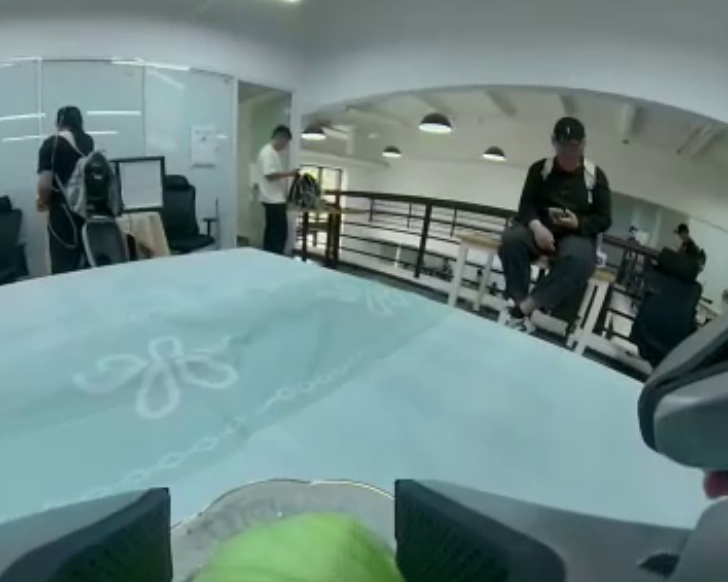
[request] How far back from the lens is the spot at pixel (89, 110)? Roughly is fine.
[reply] approximately 204 centimetres
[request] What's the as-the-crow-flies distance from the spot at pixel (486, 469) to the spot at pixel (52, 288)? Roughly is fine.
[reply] approximately 70 centimetres
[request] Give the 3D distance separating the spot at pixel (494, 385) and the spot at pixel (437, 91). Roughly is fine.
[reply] approximately 345 centimetres
